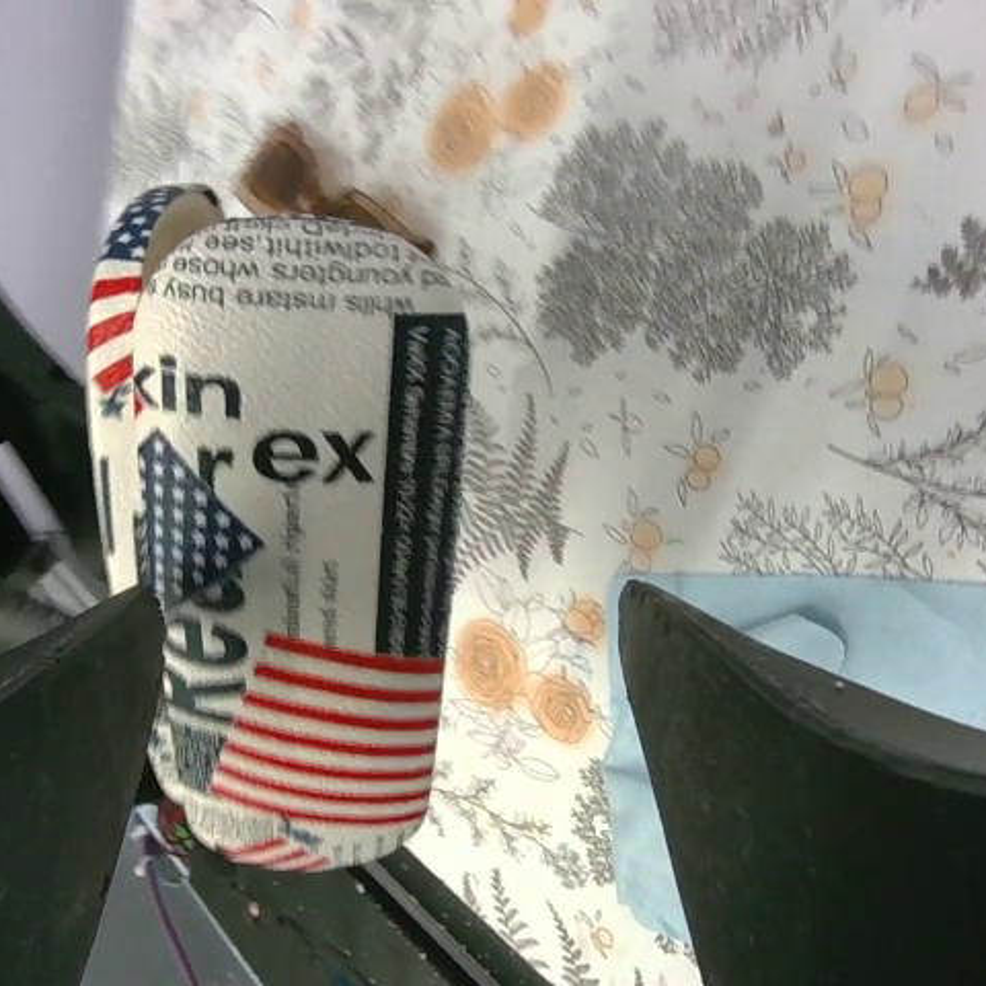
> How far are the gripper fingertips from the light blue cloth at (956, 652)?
18.1 centimetres in a straight line.
